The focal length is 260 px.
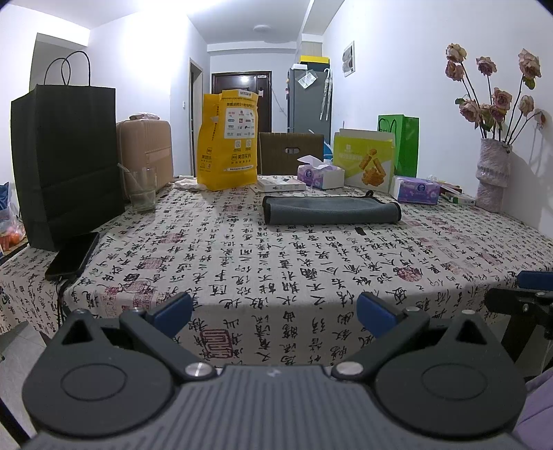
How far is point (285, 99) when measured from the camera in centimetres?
459.2

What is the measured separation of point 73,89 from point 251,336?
1.865ft

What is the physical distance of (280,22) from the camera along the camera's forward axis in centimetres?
307.1

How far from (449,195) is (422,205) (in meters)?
0.198

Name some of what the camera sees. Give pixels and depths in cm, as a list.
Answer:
- tabletop (311, 263): 37.1 cm
- yellow bag (228, 138): 72.9 cm

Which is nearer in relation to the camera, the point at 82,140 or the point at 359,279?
the point at 359,279

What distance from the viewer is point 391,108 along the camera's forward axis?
61.14 inches

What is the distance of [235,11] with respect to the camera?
264.6cm

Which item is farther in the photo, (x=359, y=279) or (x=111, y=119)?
(x=111, y=119)

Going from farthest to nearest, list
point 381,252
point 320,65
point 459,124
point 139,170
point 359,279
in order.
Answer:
point 320,65 > point 459,124 > point 139,170 > point 381,252 > point 359,279

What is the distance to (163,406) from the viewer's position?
0.043 meters

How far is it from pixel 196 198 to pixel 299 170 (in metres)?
0.374

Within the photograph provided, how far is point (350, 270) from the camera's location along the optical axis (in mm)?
351

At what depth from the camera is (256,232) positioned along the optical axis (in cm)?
47.7

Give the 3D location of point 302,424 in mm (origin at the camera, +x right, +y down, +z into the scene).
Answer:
(5, 39, 41)

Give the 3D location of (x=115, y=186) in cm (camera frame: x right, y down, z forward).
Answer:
(-39.6, -11.1, 54.7)

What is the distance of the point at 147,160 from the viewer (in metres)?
0.649

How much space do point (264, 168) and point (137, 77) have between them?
2400mm
